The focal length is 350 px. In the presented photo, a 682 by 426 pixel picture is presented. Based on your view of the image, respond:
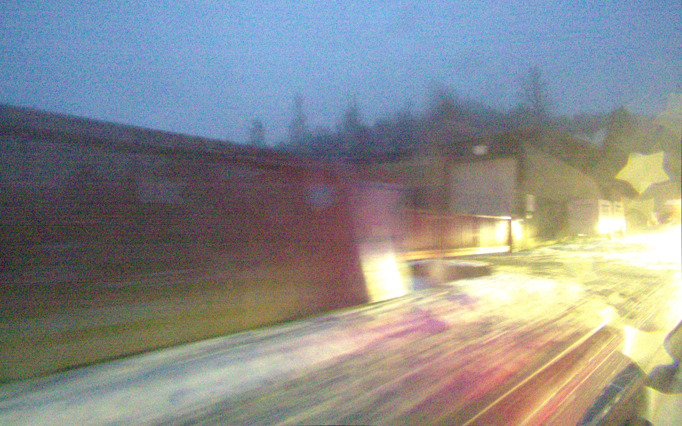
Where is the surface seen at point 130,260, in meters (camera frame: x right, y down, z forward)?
(-1.84, 0.44, 3.15)

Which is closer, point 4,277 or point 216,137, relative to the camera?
point 4,277

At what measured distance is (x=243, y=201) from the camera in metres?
3.89

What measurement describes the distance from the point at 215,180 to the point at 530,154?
17518mm

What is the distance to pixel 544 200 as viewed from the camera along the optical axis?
18726 mm

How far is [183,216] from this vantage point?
3467 millimetres

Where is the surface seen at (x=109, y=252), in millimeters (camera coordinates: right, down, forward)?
(-1954, 365, 3041)

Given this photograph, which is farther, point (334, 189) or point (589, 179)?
point (589, 179)

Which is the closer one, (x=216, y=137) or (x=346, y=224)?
(x=216, y=137)

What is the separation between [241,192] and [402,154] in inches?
761

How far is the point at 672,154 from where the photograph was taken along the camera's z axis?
54.2 metres

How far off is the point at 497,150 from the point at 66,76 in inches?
783

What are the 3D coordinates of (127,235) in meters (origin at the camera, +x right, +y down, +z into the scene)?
(-1.86, 0.23, 3.14)

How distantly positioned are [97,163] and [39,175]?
398 millimetres

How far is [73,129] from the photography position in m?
2.94

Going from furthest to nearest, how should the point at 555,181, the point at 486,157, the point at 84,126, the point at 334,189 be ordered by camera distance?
the point at 555,181 → the point at 486,157 → the point at 334,189 → the point at 84,126

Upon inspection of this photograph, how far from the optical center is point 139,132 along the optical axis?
10.7 ft

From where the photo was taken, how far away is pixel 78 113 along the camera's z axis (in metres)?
2.94

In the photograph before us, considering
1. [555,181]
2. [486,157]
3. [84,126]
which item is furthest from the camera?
[555,181]

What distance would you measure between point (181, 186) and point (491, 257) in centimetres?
1319

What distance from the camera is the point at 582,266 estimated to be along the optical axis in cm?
989

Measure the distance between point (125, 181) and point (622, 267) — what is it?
12.1m

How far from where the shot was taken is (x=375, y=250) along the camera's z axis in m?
5.08
